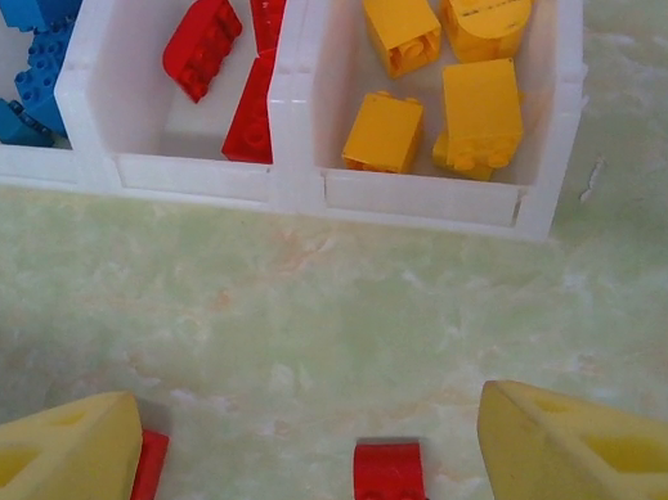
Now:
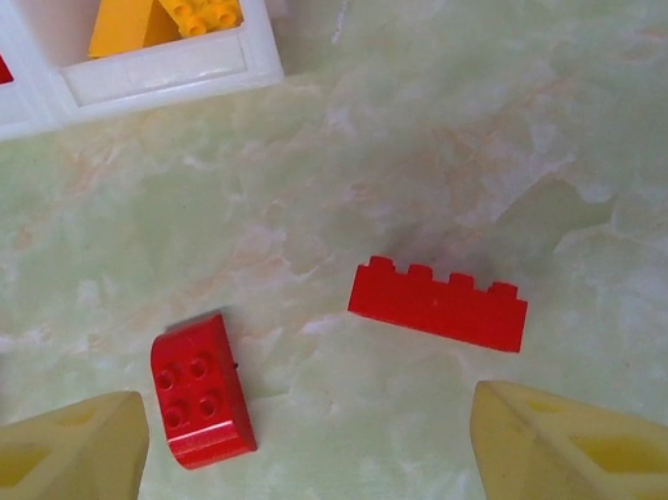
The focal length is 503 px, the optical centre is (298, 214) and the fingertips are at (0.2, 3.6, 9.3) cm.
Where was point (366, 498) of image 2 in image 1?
out of view
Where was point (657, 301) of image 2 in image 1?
out of view
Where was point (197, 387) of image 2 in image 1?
out of view
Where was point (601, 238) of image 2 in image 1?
out of view
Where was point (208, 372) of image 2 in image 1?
out of view
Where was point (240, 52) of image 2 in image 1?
[513, 210]
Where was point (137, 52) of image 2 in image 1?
[404, 176]
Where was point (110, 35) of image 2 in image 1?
[368, 141]
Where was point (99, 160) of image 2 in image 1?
[312, 245]
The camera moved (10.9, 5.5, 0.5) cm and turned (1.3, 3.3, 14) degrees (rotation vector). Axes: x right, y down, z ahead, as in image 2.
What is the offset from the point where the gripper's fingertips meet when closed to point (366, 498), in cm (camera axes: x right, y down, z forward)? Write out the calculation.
Same point in image 1: out of view, so can't triangulate
Depth by eye ≈ 20.6 cm
Right of the camera ≈ 2.8 cm
Down from the camera ≈ 11.8 cm
From the fingertips = (right, down, depth) − fingertips = (2.8, 11.8, 20.6) − (0.2, 3.6, 9.3) = (2.6, 8.2, 11.3) cm
Is that point where the fingertips would close? no
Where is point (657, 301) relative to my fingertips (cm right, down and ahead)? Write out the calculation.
Same point in image 1: out of view, so can't triangulate
Depth by eye ≈ 19.6 cm
Right of the camera ≈ 14.2 cm
Down from the camera ≈ 3.5 cm
From the fingertips = (right, down, depth) − fingertips = (14.2, 3.5, 19.6) − (0.2, 3.6, 9.3) = (14.0, -0.1, 10.3) cm
Is that point where the fingertips would close? no
